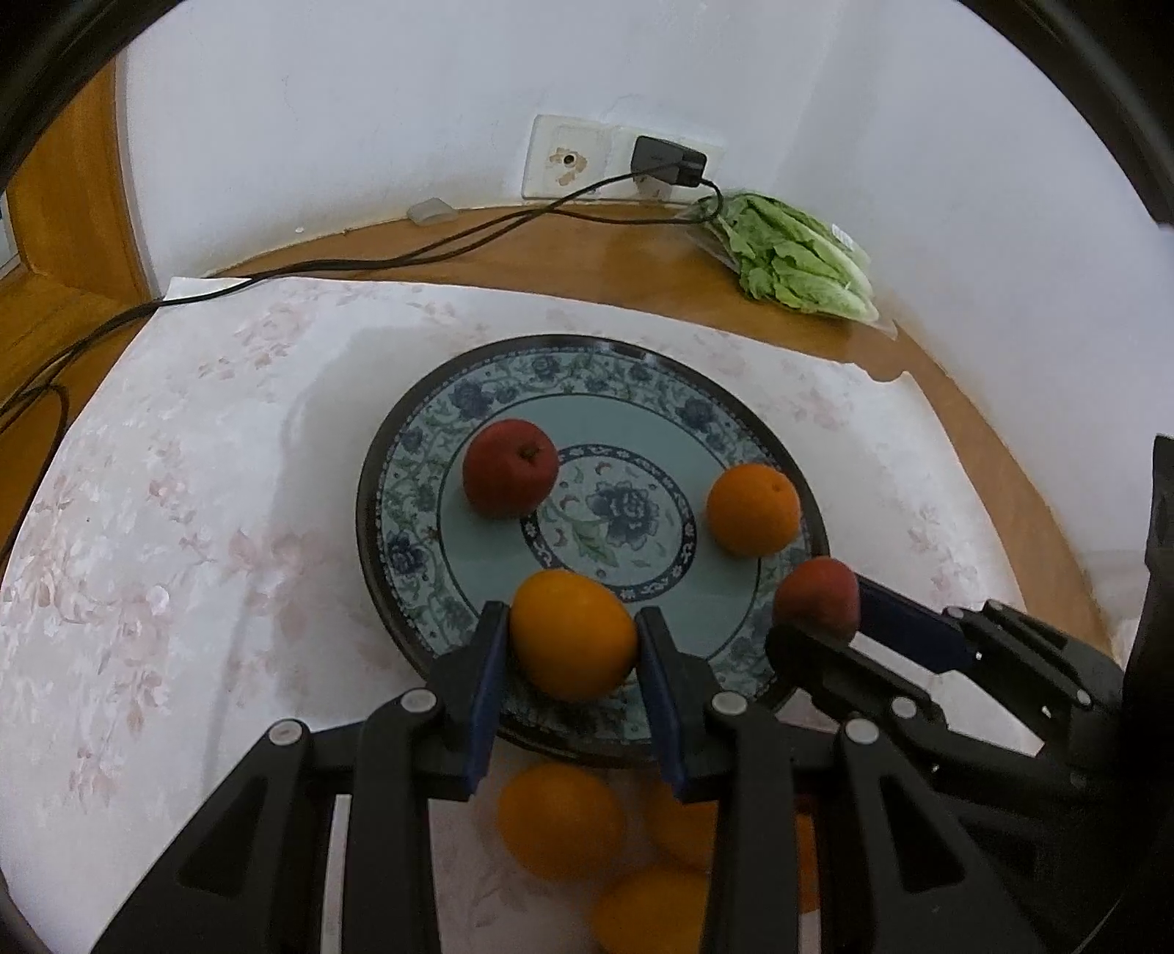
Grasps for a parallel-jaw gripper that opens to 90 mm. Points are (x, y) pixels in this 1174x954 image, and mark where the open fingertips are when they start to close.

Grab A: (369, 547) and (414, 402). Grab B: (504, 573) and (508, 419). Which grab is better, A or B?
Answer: B

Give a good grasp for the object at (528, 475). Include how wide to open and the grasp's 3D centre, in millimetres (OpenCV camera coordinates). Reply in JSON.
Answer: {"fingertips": [[431, 475], [581, 500]], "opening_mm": 52, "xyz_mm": [-21, -5, 152]}

